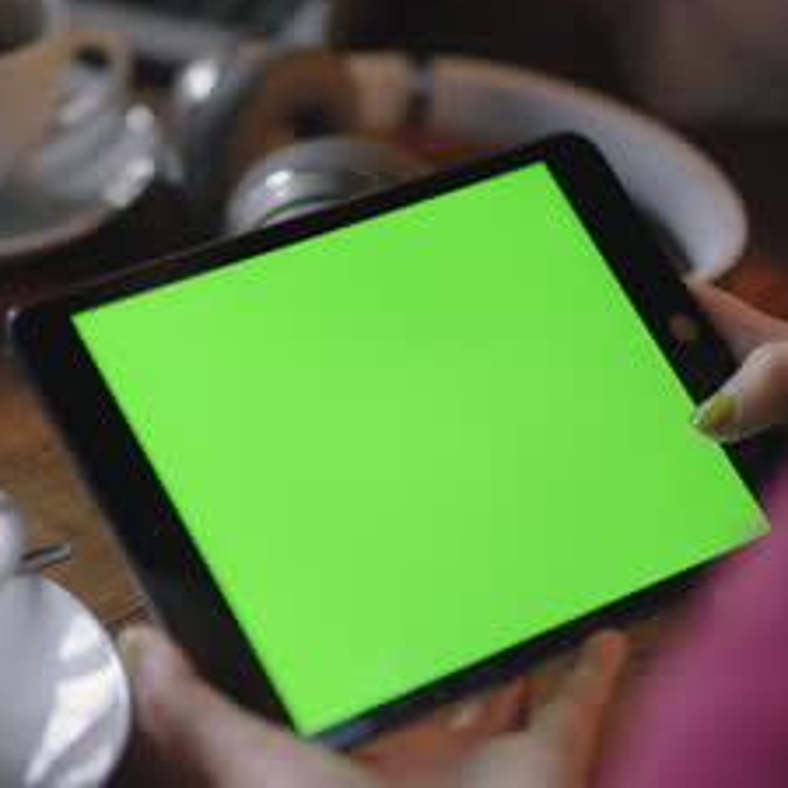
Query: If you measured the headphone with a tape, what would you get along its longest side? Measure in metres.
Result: Approx. 0.186 m.
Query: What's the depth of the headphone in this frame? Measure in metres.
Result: Approx. 0.930 m.
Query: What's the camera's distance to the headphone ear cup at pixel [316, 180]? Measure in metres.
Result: Approx. 0.857 m.
